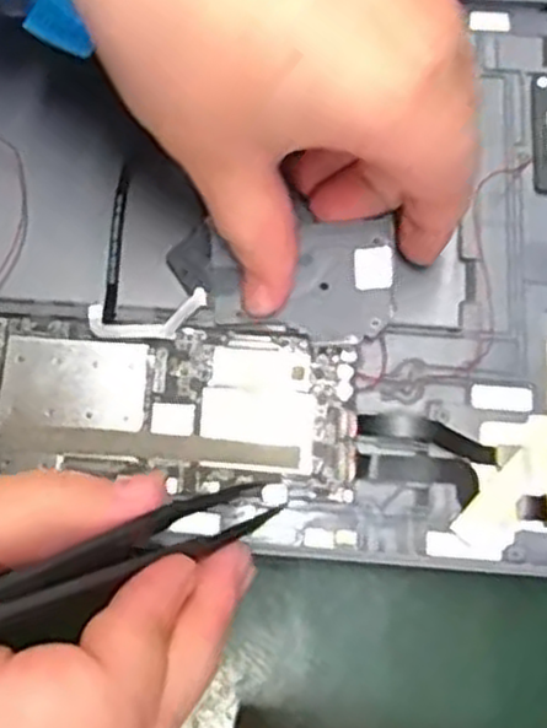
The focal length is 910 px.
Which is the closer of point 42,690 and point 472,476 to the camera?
point 42,690

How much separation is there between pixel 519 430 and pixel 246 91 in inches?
4.67

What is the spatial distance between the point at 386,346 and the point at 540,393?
0.042m

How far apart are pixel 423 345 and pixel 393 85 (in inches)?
3.41

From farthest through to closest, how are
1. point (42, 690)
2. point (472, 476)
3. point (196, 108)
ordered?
point (472, 476)
point (196, 108)
point (42, 690)

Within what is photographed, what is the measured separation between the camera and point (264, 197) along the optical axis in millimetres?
216

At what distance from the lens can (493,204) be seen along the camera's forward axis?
264mm

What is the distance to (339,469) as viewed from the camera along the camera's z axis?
246 mm

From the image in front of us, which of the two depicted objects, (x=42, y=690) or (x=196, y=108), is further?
(x=196, y=108)

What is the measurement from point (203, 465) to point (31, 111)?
121 mm

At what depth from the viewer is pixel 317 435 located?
0.248 metres

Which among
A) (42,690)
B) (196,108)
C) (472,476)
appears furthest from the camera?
(472,476)

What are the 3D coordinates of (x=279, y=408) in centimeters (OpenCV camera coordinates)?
(0.1, 1.1, 24.9)

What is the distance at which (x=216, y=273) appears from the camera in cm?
25.3

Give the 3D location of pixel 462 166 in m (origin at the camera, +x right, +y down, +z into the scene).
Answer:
(0.042, -0.045, 0.205)

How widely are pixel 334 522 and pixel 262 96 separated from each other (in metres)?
0.112

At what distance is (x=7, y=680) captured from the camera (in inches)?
6.54

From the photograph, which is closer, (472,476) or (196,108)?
(196,108)

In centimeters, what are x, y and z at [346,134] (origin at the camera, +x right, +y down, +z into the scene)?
(1.5, -5.0, 19.6)

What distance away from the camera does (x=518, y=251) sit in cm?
26.2

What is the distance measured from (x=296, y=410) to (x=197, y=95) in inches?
3.58

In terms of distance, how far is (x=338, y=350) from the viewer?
252 millimetres

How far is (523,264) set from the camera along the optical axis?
0.857 feet
